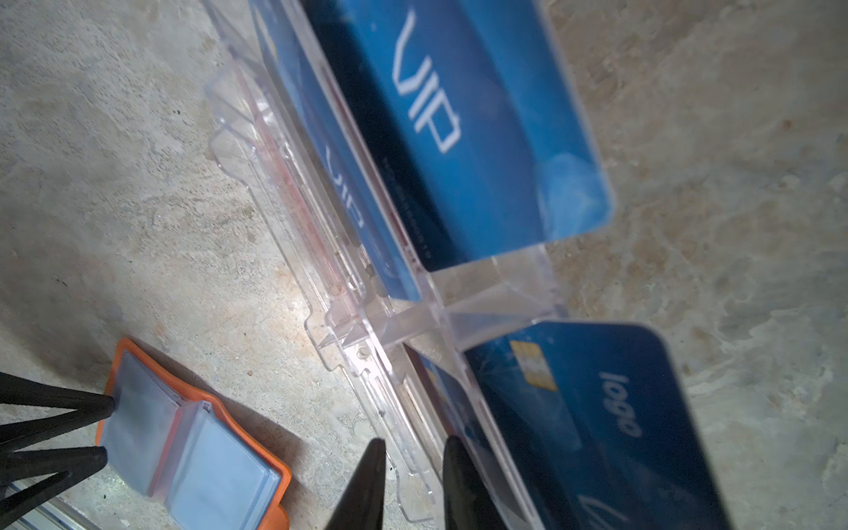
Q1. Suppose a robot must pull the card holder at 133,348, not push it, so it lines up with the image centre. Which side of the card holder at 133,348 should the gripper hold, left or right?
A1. Right

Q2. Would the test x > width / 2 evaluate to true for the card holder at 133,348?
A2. No

